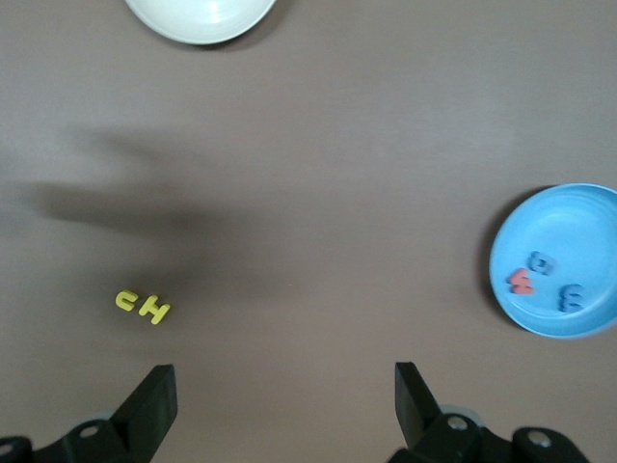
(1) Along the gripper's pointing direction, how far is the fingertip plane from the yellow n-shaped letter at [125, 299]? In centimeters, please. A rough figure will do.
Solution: Still 33 centimeters.
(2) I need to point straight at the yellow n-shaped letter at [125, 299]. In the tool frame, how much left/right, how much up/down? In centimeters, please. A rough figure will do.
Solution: Go 23 centimeters left and 7 centimeters down.
